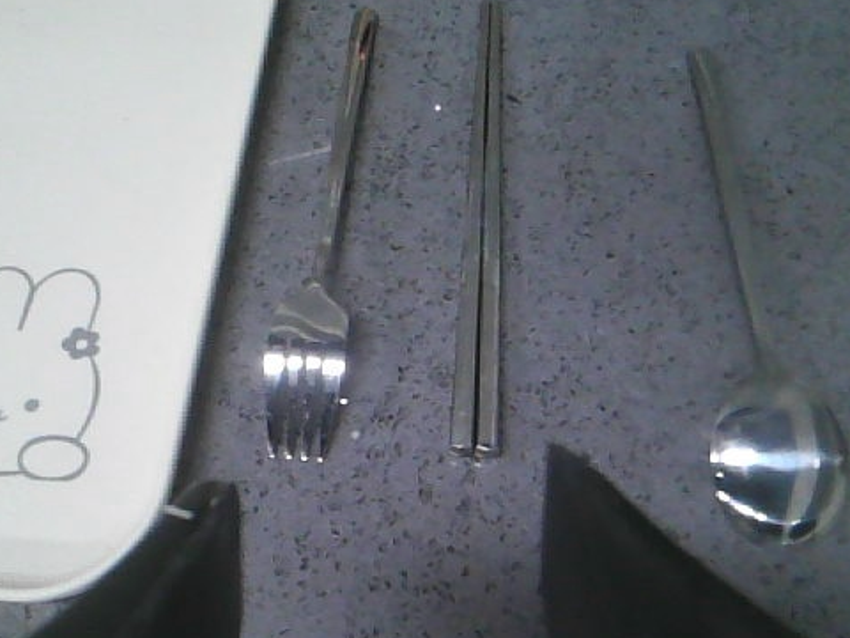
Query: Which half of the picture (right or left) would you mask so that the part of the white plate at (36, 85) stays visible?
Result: right
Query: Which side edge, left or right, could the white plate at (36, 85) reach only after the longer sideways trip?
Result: right
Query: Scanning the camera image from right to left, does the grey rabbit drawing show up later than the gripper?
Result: yes
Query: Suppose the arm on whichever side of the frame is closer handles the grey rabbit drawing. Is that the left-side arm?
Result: yes
